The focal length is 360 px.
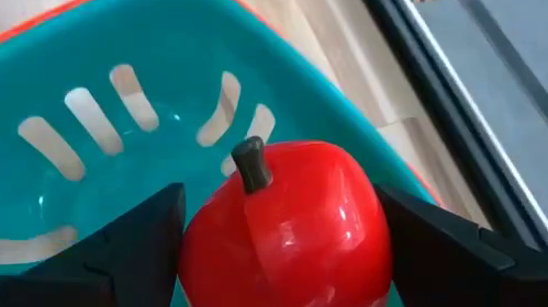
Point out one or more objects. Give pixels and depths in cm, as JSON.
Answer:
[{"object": "glossy red apple-like toy", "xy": [282, 238], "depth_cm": 7.6}, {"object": "dark stem", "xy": [253, 165], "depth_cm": 8.1}]

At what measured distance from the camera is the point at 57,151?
202 mm

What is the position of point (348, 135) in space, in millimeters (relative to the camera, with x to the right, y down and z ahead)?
(31, -8, 150)

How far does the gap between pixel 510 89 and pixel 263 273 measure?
1.630 metres

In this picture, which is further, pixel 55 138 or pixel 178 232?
pixel 55 138

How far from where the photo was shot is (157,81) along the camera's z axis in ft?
0.681

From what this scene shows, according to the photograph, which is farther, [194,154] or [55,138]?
[194,154]

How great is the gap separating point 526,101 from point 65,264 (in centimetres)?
167.7

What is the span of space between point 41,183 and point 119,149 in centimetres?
4.7

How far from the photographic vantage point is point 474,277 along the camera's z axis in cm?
6.7

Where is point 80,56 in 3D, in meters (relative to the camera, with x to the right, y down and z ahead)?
(-0.095, -0.048, 0.168)

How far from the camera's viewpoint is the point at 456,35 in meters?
1.456

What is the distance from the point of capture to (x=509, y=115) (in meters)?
1.359

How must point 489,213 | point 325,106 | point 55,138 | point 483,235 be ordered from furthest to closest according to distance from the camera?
1. point 489,213
2. point 55,138
3. point 325,106
4. point 483,235

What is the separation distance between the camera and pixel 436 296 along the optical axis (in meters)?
0.078

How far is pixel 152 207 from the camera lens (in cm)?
8.6

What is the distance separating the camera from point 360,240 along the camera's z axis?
80mm
